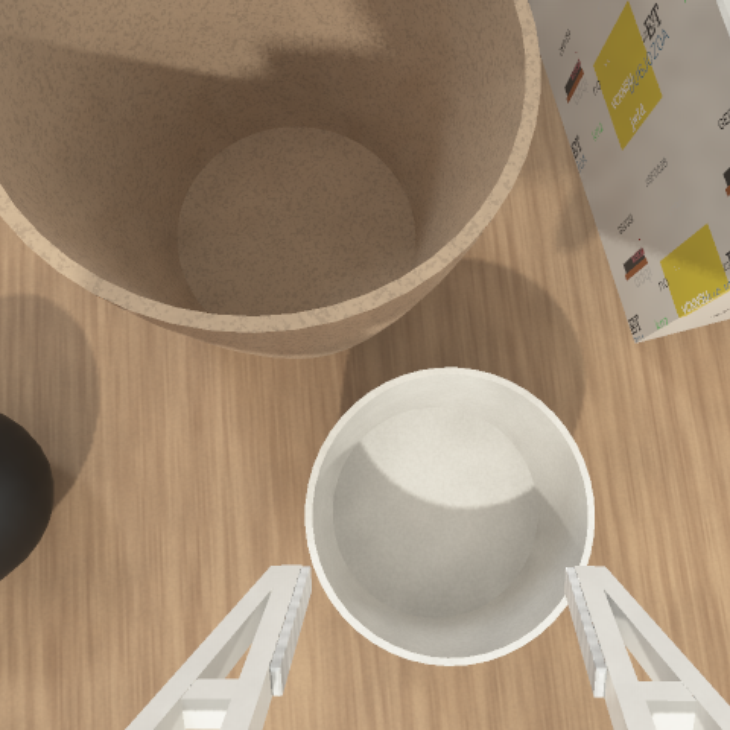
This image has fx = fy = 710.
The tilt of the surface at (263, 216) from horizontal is 0 deg.
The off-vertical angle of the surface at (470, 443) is 90 deg.
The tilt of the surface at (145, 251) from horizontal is 80 deg.
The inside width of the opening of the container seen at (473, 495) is 2in.
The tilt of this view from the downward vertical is 11 deg.
